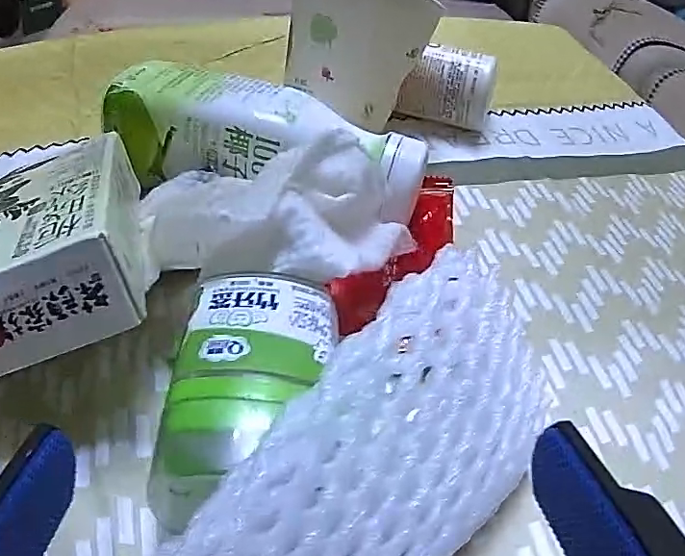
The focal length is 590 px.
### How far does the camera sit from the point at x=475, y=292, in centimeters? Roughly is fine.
roughly 15 centimeters

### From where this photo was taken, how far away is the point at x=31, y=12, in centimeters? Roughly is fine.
roughly 213 centimeters

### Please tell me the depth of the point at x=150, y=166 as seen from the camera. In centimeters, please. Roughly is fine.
roughly 26 centimeters

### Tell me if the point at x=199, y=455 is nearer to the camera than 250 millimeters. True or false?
true

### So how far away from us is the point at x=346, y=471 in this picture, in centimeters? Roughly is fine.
roughly 12 centimeters

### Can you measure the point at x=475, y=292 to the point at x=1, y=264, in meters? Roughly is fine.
roughly 0.13 meters

